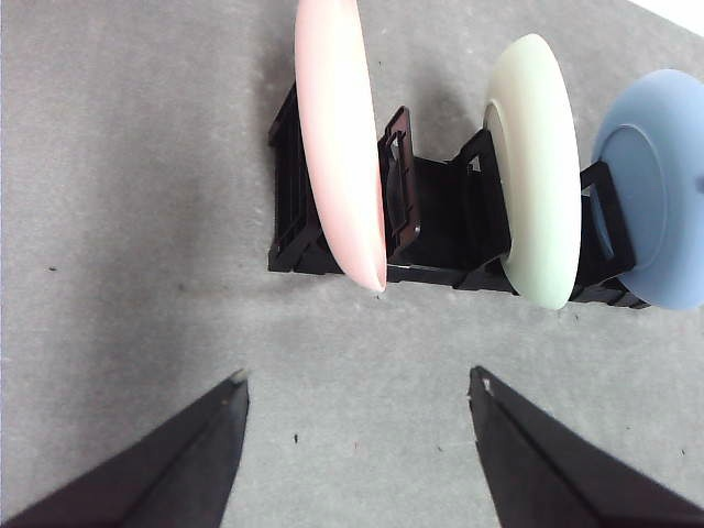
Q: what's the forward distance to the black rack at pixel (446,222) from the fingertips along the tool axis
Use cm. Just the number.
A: 32.2
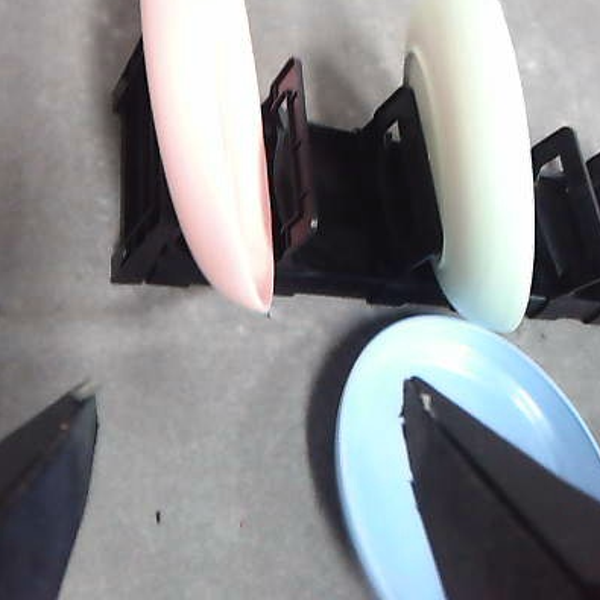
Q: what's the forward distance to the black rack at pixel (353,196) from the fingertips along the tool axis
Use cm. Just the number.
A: 32.8
